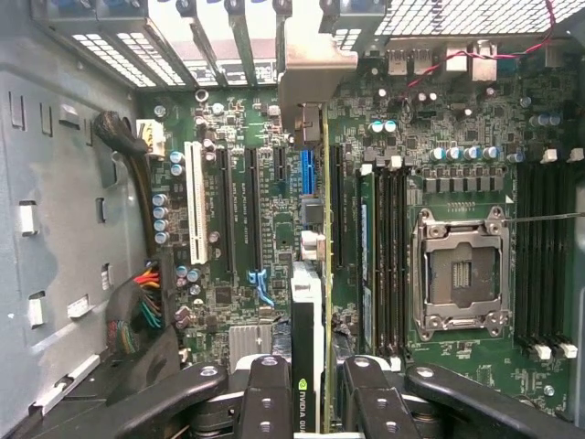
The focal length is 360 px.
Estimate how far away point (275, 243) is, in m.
0.270
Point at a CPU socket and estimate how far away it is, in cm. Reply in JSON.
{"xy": [460, 264], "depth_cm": 27.4}
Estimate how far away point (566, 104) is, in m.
0.268
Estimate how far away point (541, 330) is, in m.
0.277
